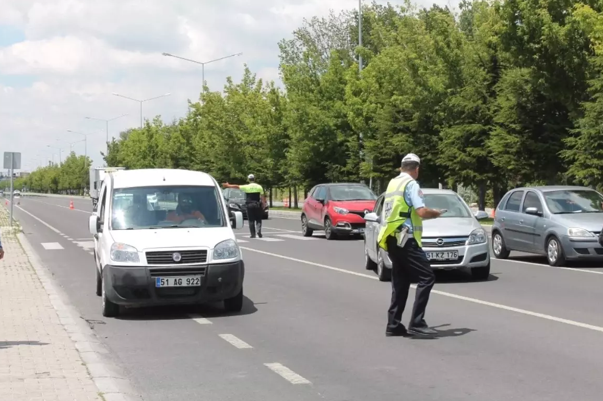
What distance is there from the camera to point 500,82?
3605cm

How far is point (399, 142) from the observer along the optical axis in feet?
139

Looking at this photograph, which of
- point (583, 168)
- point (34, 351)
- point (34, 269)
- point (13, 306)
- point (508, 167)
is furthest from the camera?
point (508, 167)

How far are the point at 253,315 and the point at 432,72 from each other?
96.0ft

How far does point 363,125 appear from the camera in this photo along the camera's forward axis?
46439 millimetres

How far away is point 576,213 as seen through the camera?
1880 centimetres

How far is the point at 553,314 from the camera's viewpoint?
1160 centimetres

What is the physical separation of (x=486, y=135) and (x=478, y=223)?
22.5 m

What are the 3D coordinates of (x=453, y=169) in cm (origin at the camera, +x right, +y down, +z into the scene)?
(622, -126, 3971)

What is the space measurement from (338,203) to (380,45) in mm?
29745

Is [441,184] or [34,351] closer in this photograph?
[34,351]

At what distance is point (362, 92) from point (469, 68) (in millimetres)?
9957

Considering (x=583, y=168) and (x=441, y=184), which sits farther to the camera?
(x=441, y=184)

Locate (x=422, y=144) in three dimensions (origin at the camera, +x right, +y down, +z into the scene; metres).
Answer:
(5.30, -2.48, 42.76)

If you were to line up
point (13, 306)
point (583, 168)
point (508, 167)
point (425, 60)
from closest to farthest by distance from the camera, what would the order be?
1. point (13, 306)
2. point (583, 168)
3. point (508, 167)
4. point (425, 60)

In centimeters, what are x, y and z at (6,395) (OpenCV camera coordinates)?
(-209, 138, 689)

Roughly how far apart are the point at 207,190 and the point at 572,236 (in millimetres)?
8123

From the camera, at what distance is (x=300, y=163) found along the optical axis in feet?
174

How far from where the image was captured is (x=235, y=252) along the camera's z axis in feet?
39.1

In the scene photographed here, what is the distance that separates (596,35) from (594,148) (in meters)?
5.01

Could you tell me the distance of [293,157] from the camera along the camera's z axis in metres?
52.9

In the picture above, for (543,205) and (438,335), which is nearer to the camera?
(438,335)

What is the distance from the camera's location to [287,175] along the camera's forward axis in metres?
56.7
